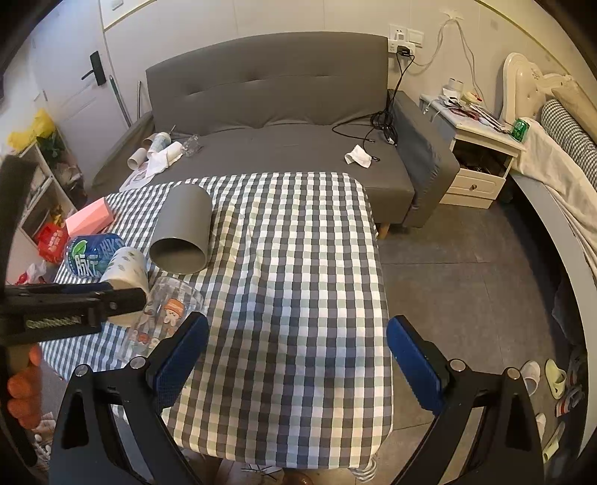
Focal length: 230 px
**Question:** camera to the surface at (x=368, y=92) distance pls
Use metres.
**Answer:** 0.78 m

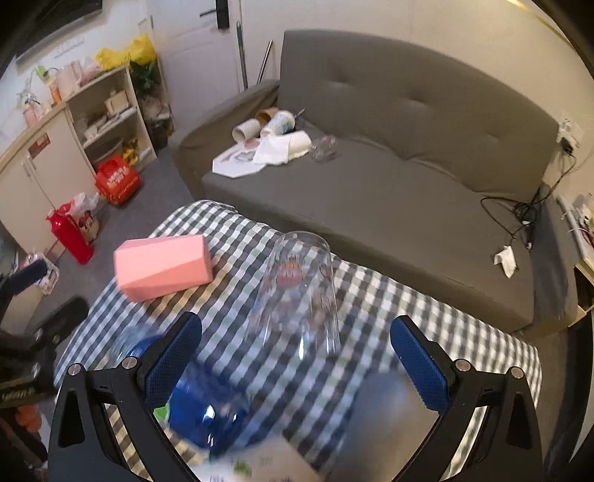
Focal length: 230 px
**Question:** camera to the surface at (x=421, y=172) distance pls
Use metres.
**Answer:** 0.68 m

